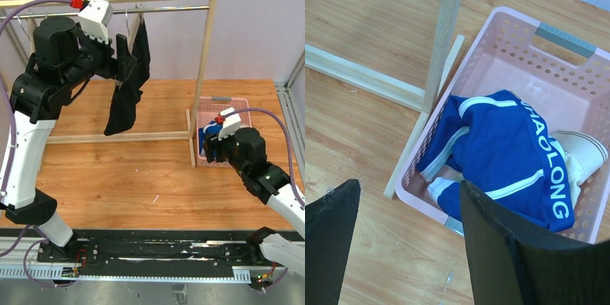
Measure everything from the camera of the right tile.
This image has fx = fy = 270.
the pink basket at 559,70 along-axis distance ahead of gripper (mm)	266
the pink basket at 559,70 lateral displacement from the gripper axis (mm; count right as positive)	+210
